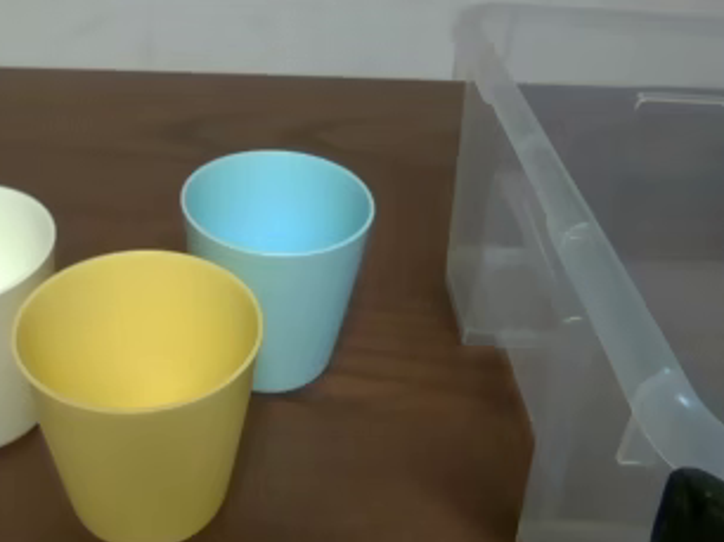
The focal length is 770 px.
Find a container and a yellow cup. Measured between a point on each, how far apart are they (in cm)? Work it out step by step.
Container: pixel (689, 145), depth ≈ 37.6 cm
Yellow cup: pixel (138, 327), depth ≈ 27.9 cm
Gap across the image ≈ 26.6 cm
Depth gap = 37.6 − 27.9 = 9.7 cm
Distance = √(gap across the image² + depth gap²) = √(26.6² + 9.7²) = 28.3 cm
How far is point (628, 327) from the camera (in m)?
0.17
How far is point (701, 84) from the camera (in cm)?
35.7
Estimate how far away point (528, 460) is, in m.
0.31
